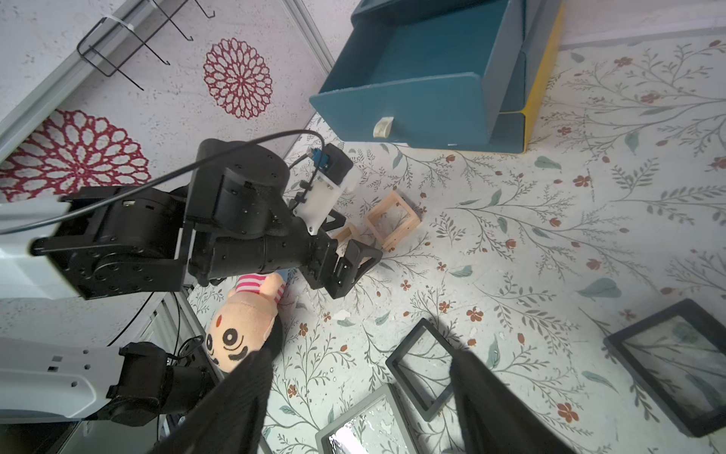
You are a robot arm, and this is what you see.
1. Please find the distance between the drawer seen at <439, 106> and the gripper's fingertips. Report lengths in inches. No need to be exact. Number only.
8
